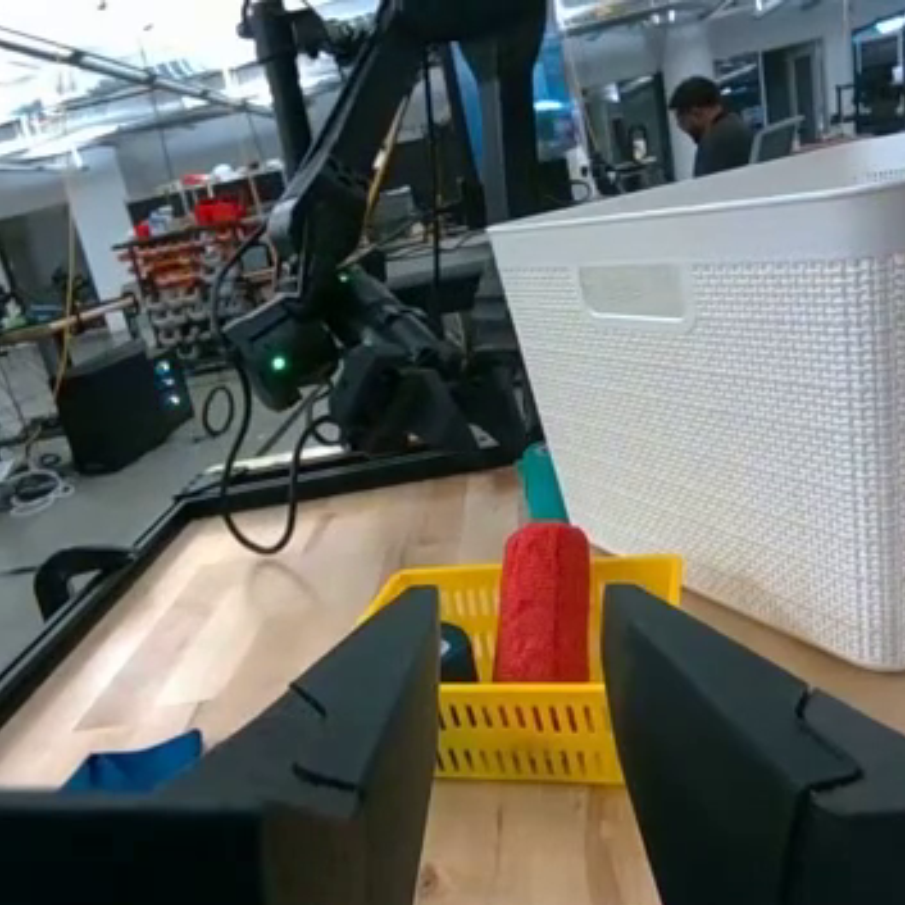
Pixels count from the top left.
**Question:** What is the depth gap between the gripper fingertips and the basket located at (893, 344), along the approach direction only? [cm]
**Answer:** About 20.6cm.

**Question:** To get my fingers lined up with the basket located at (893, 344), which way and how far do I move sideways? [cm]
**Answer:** 15.3cm right.

